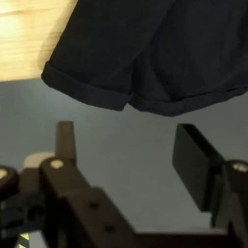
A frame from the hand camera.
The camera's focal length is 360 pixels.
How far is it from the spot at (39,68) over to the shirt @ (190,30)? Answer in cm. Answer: Somewhere around 15.3 cm.
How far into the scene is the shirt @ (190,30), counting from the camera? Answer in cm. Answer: I'd estimate 36.2 cm.
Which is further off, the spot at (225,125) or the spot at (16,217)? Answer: Farther: the spot at (225,125)
